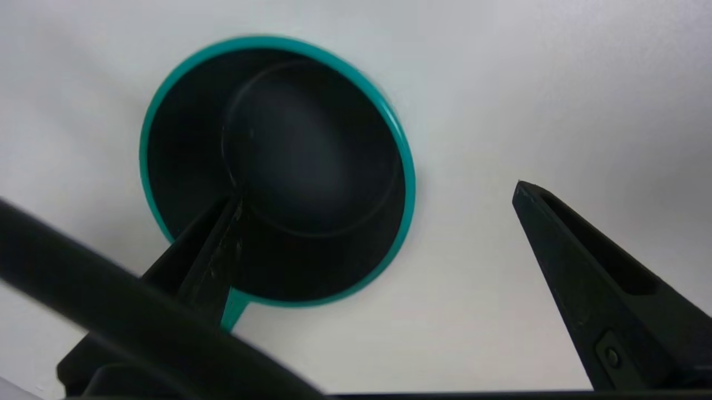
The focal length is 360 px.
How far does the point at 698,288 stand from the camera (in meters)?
0.196

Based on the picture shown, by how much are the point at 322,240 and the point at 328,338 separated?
0.080m

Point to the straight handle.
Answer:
(235, 308)

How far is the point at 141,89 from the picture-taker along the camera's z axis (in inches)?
8.16

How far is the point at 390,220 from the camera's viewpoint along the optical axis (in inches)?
7.55

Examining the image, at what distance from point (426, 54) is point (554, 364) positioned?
20.7cm

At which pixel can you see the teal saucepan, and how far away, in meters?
(311, 166), 0.206 meters

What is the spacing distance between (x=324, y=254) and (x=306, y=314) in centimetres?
6.4

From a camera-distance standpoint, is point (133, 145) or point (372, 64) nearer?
point (372, 64)

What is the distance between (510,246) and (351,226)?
0.303ft

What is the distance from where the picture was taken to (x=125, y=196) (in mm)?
234

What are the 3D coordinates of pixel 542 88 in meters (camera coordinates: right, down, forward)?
(0.092, -0.056, 0.175)

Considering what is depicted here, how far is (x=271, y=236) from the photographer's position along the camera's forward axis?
21.4 cm

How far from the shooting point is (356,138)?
7.73 inches

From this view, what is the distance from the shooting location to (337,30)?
0.180 metres

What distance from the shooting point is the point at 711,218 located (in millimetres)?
183

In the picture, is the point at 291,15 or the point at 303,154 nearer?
the point at 291,15

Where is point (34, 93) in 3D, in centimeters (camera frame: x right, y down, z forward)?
(-19.8, -6.7, 21.9)

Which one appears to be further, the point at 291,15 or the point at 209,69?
the point at 291,15
